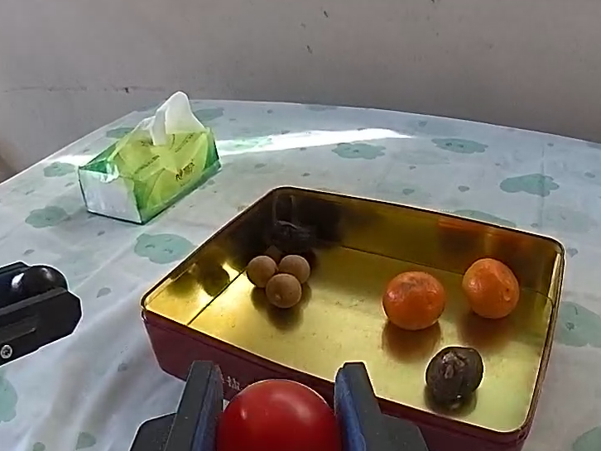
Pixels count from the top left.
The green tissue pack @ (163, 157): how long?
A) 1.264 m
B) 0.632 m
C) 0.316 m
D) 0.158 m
D
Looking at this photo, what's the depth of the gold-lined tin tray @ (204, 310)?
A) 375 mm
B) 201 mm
A
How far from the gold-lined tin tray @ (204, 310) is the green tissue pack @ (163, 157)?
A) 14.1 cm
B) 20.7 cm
B
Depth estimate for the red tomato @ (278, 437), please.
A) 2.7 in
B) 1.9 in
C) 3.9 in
C
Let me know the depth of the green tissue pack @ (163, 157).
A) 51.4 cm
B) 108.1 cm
A
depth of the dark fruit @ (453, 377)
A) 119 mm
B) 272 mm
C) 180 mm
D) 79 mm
B
